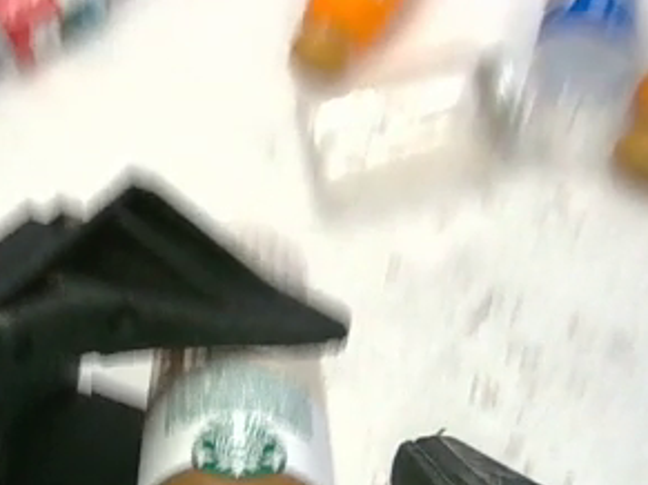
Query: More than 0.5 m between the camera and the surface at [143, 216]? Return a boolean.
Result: false
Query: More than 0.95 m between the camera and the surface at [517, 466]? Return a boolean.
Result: false
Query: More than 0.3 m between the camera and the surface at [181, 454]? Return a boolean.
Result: false
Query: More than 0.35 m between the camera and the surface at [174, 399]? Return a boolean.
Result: false
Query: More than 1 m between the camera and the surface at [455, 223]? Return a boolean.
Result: false
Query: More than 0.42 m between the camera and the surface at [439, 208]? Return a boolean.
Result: true
